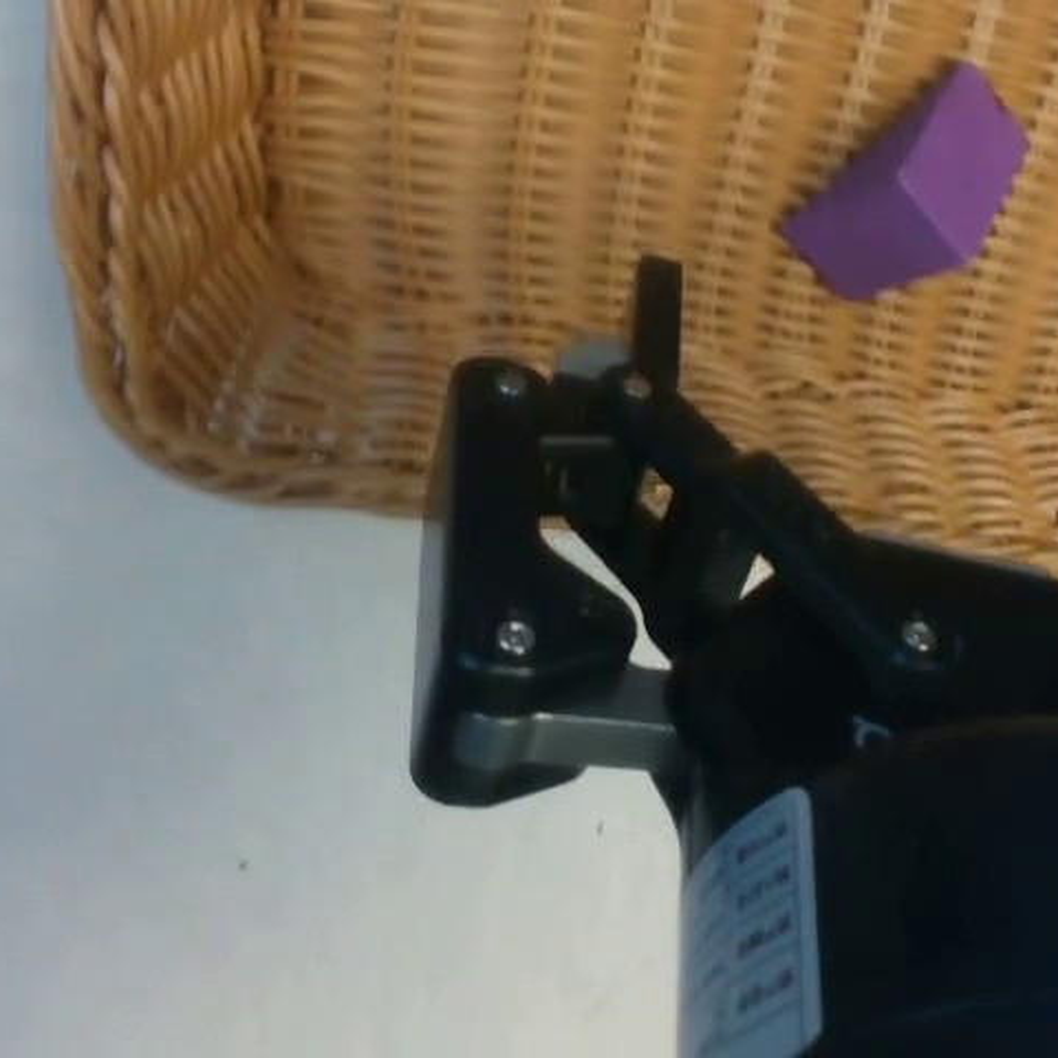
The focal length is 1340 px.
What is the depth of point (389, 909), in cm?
44.3
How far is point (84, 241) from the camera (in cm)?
26.6
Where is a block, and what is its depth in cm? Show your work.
Location: (911, 184)
Opposite edges: (829, 287), (1011, 114)
Size in pixels = sqrt((1011 - 829)^2 + (287 - 114)^2) = 251 px
Real size ≈ 5.9 cm
Distance from the camera = focal length * real size / size in pixels = 1340 * 5.9 / 251 = 31.5 cm
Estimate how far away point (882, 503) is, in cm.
34.0
